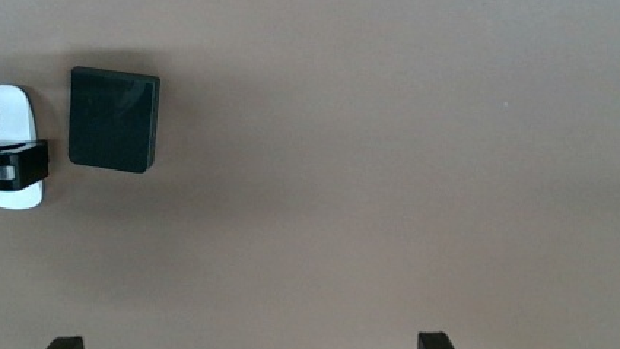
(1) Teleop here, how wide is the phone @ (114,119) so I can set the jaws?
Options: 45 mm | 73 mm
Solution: 73 mm
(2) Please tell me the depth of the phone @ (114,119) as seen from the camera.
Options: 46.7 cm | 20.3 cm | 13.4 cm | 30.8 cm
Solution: 46.7 cm
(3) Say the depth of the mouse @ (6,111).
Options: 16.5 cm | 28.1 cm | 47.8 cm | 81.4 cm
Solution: 47.8 cm
